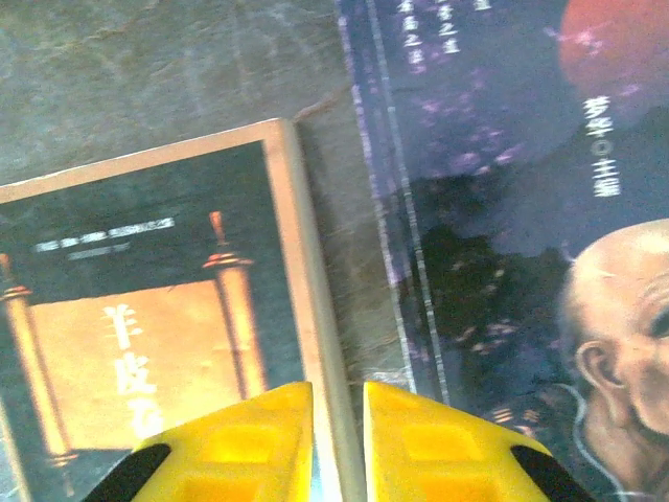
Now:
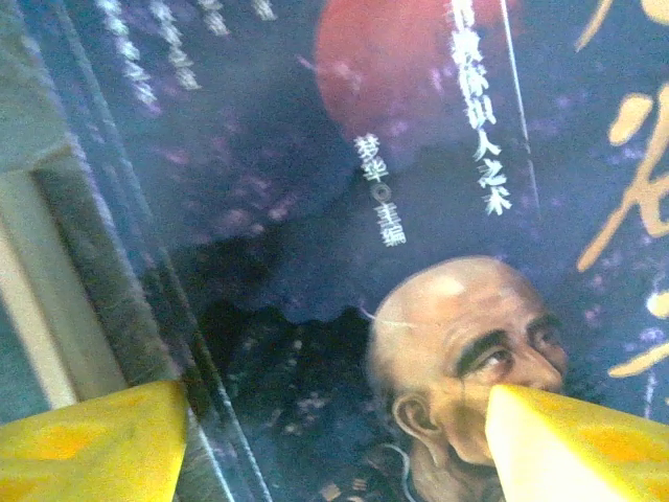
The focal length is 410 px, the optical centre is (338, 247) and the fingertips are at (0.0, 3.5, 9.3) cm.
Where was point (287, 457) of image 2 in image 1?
[470, 372]
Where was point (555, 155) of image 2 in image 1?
out of view
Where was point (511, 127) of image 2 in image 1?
out of view
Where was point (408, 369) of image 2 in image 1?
[599, 317]
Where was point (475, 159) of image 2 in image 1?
out of view
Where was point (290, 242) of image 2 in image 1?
[509, 183]
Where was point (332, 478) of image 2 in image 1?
[507, 402]
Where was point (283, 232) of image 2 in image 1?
[505, 174]
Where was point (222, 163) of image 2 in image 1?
[464, 114]
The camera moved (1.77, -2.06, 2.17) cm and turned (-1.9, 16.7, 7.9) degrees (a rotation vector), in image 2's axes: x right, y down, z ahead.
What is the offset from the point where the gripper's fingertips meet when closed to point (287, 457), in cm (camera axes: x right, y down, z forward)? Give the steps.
In image 1: (470, 372)
Lens distortion: small
With the camera's turn undone = (470, 372) rotated by (1.9, -16.7, -7.9) degrees = (360, 341)
Parallax in y = 341 - 457 = -116 px
Pixels from centre = 341 - 247 = 94 px
Depth = (focal length × move down - pixels from centre × move ahead) / parallax = (410 × (-2.06) - 94 × 2.17) / (-116) = (-844.6 - 203.98) / (-116) = -1048.58 / (-116) = 9.0 cm
Right of the camera = (x - centre x) × depth / focal length = (287 - 338) × 9.0 / 410 = -1.1 cm
Down from the camera = (y - centre y) × depth / focal length = (457 - 247) × 9.0 / 410 = 4.6 cm
Offset = (right, down, depth) - fingertips = (-1.1, 4.6, 9.0) - (0.0, 3.5, 9.3) = (-1.1, 1.1, -0.3) cm
Between the fingers? yes
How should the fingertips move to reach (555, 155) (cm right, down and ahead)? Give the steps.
In image 1: out of view, so can't triangulate
Estimated depth ≈ 8.2 cm
Right of the camera = (x - centre x) × depth / focal length = (555 - 338) × 8.2 / 410 = 4.3 cm
Down from the camera = (y - centre y) × depth / focal length = (155 - 247) × 8.2 / 410 = -1.8 cm
Offset = (right, down, depth) - fingertips = (4.3, -1.8, 8.2) - (0.0, 3.5, 9.3) = (4.3, -5.3, -1.1) cm
Between the fingers? no
